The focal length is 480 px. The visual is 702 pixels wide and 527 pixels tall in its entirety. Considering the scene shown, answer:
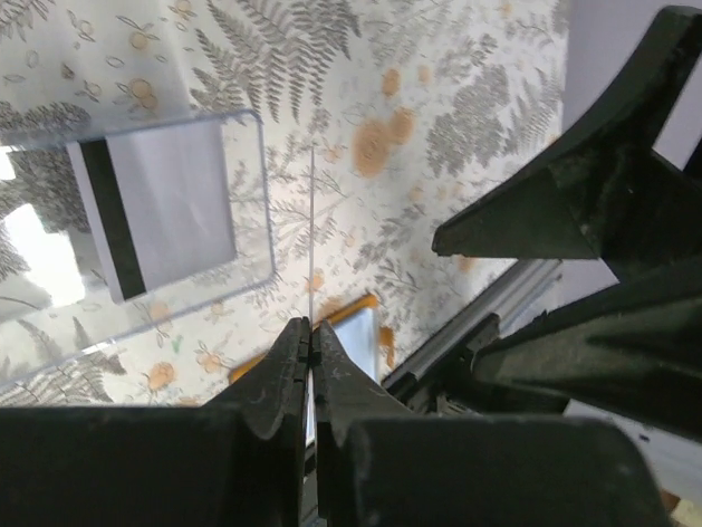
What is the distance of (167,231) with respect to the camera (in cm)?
25.7

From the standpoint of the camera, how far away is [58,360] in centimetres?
25.3

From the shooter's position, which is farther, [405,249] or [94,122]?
[405,249]

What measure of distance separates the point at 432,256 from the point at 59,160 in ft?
1.191

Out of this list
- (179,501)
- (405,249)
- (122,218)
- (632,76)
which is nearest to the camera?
(179,501)

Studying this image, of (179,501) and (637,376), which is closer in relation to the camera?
(179,501)

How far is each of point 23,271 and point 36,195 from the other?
1.54 inches

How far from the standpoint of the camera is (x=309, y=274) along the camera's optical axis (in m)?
0.382

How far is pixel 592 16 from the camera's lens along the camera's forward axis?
59.5 cm

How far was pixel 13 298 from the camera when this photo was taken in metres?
0.229

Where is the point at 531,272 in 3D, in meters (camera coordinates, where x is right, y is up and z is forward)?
(0.256, -0.014, 0.704)

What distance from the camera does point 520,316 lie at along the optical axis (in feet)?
2.353

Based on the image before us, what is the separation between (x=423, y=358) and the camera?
0.548 m

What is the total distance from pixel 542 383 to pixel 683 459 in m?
0.376

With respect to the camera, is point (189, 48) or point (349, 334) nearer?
point (189, 48)

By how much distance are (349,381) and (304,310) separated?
297 mm

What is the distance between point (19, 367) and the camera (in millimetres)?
239

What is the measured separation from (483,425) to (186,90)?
28.1 cm

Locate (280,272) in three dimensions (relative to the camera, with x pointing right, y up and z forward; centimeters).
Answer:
(-5.3, -0.7, 35.8)

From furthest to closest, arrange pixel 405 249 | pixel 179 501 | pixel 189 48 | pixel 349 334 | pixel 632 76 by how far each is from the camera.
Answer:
1. pixel 405 249
2. pixel 349 334
3. pixel 189 48
4. pixel 632 76
5. pixel 179 501

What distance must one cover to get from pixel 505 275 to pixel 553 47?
28.7 centimetres

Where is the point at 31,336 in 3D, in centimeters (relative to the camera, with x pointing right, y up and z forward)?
(-16.9, -3.9, 23.9)

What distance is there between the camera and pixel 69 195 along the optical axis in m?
0.237
